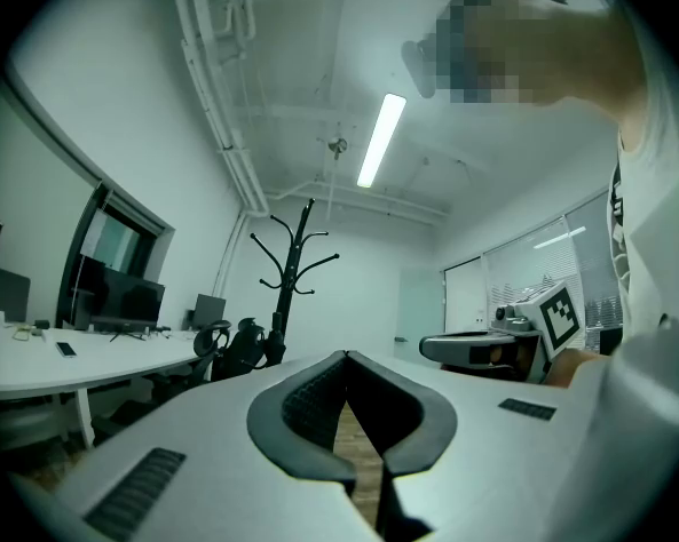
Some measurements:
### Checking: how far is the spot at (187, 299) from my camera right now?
The spot at (187, 299) sits about 177.2 centimetres away.

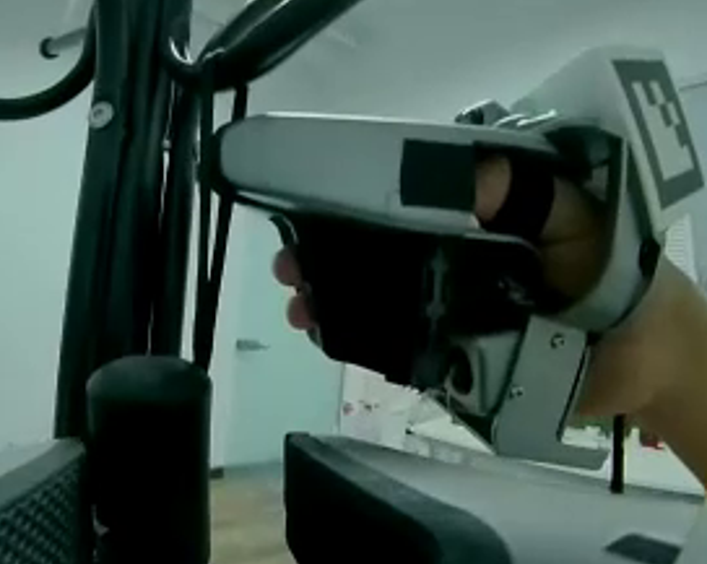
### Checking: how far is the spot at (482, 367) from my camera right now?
The spot at (482, 367) sits about 14.6 centimetres away.

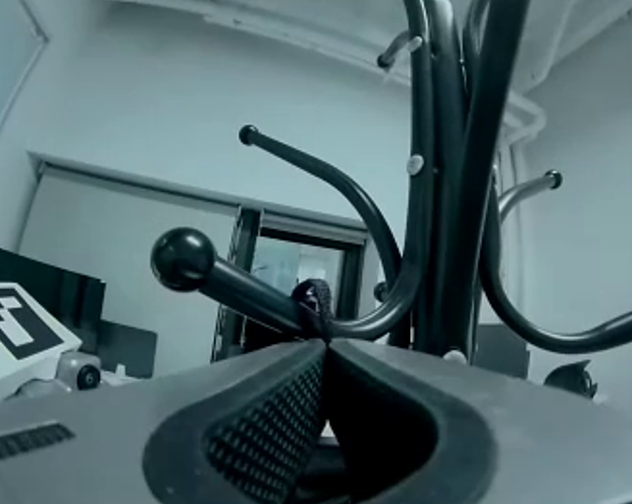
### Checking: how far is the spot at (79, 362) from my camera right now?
The spot at (79, 362) sits about 15.0 centimetres away.

